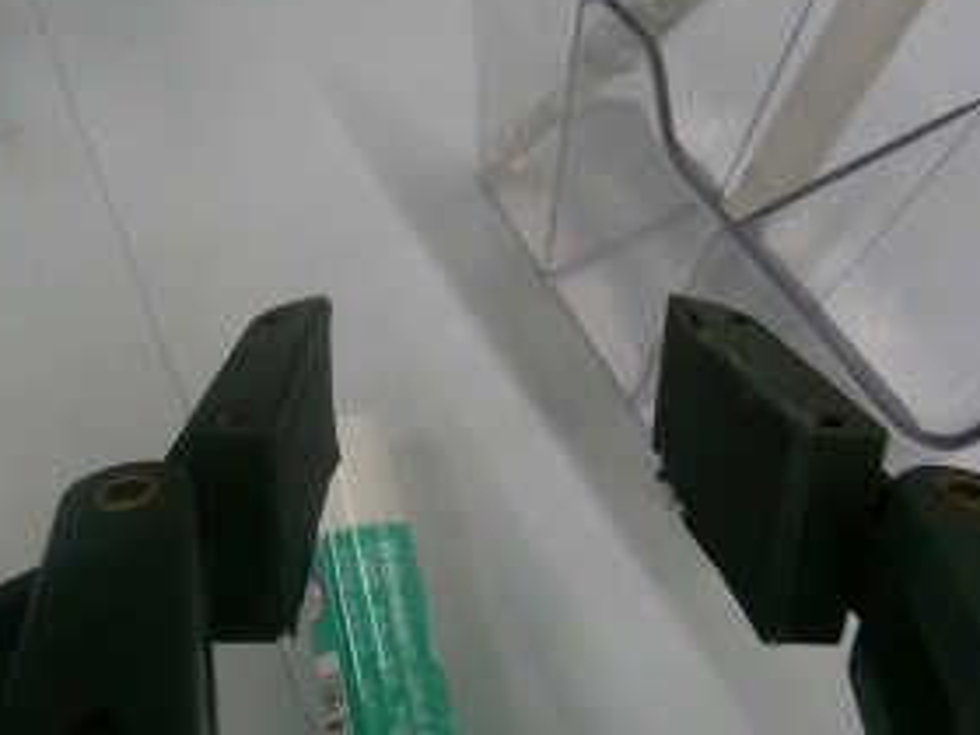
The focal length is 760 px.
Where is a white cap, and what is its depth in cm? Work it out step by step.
Position in the image: (365, 502)
Edges: (345, 417), (364, 524)
Apparent span = sqrt((364 - 345)**2 + (524 - 417)**2) = 109 px
Physical span ~ 2.4 cm
Distance = focal length * physical span / apparent span = 760 * 2.4 / 109 = 16.7 cm
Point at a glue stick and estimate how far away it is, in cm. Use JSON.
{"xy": [383, 680], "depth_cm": 14.4}
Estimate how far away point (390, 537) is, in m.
0.159
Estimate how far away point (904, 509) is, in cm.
6.6
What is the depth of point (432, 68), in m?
0.247
